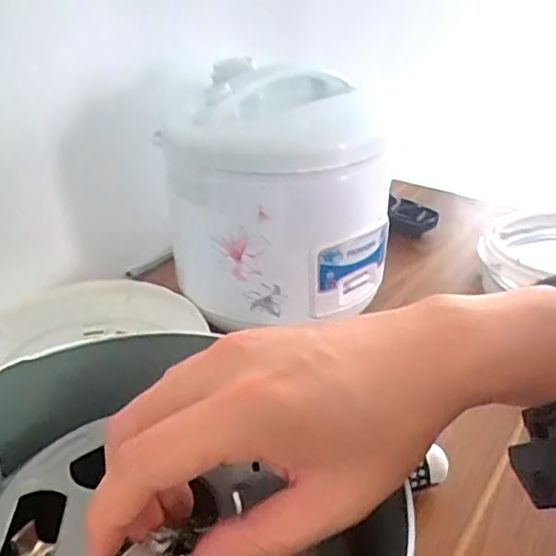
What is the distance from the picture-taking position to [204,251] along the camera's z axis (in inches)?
20.56

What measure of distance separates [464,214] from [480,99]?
0.23m

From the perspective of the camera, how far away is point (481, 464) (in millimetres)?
426

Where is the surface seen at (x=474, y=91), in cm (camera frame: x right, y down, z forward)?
(20.8, -19.7, 63.0)

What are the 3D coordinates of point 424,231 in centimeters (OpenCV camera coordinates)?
(19.0, -6.1, 77.4)

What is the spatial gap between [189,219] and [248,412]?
0.34m

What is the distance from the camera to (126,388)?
345 mm

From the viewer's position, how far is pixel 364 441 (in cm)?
21.3

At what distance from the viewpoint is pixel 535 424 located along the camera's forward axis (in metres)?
0.29

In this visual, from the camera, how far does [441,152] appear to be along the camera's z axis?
827 mm

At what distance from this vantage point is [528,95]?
582 millimetres

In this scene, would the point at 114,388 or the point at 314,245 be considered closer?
the point at 114,388

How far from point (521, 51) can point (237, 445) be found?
42.6 cm

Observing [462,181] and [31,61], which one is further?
[462,181]

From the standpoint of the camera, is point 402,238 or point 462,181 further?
point 462,181

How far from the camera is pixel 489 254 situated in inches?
24.85

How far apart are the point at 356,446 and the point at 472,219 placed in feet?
2.22

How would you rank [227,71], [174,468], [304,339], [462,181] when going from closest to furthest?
[174,468] < [304,339] < [227,71] < [462,181]

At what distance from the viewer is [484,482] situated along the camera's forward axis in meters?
0.42

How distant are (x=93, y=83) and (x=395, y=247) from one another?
1.265 ft

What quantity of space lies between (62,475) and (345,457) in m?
0.13

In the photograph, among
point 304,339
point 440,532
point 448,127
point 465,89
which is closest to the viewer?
point 304,339

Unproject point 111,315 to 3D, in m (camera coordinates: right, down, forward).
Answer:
(-0.165, 0.037, 0.588)
